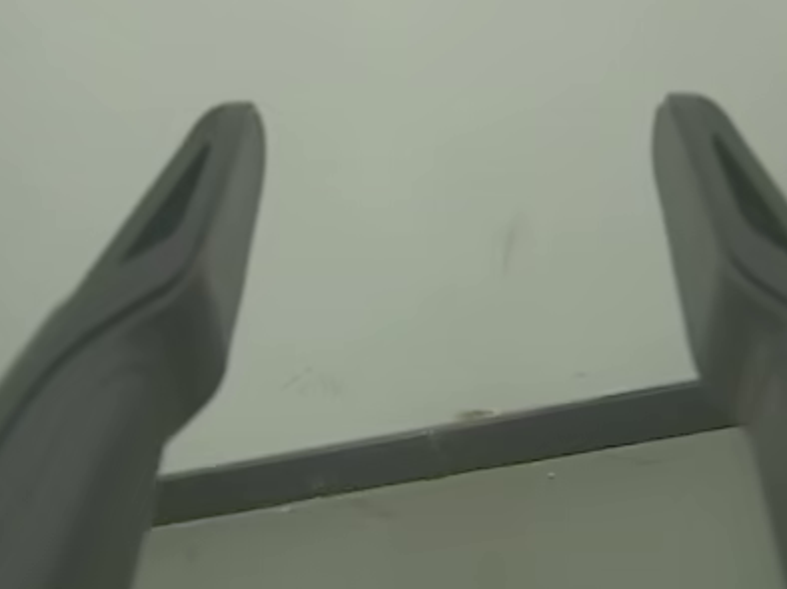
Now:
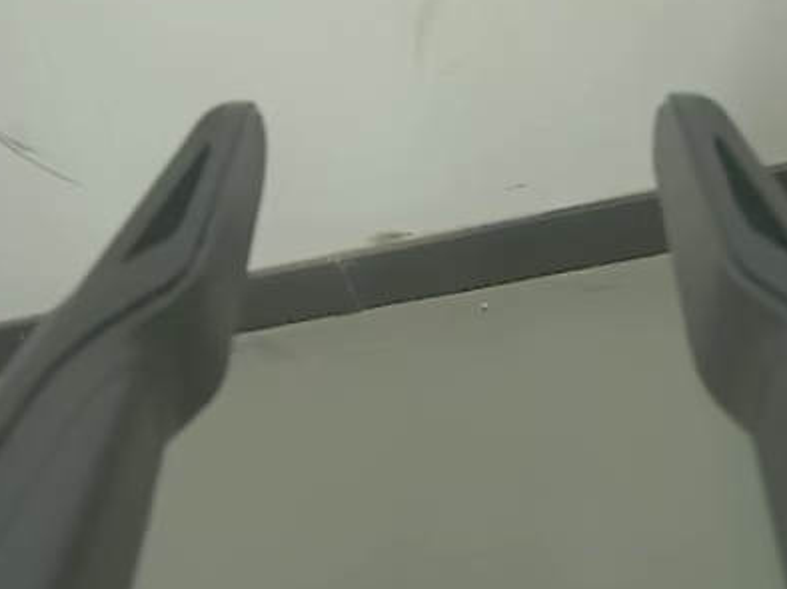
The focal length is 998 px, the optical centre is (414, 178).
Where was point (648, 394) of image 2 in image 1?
[692, 553]
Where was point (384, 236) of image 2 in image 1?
[468, 412]
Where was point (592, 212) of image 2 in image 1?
[643, 397]
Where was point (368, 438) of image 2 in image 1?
[459, 586]
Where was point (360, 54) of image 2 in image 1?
[458, 270]
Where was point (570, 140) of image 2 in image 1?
[623, 339]
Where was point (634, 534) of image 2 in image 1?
out of view
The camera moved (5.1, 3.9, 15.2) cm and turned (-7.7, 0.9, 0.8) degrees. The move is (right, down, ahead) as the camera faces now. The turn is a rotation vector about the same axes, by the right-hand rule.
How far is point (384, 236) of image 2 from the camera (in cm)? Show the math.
Match in image 1: (468, 412)
Lens distortion: small
Without the rotation = (468, 412) rotated by (7.7, -0.9, -0.8) degrees = (454, 273)
Disparity in x = 454 - 384 = 70 px
Pixels from centre = 454 - 414 = 40 px
Depth = (focal length · move right - pixels from centre · move ahead) / disparity = (998 · 5.1 - 40 · 15.2) / 70 = (5089.8 - 608) / 70 = 4481.8 / 70 = 64.0 cm
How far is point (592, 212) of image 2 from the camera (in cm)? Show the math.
Match in image 1: (643, 397)
Lens distortion: small
Without the rotation = (643, 397) rotated by (7.7, -0.9, -0.8) degrees = (624, 256)
Disparity in y = 256 - 212 = 44 px
Pixels from centre = 256 - 178 = 78 px
Depth = (focal length · move down - pixels from centre · move ahead) / disparity = (998 · 3.9 - 78 · 15.2) / 44 = (3892.2 - 1185.6) / 44 = 2706.6 / 44 = 61.5 cm
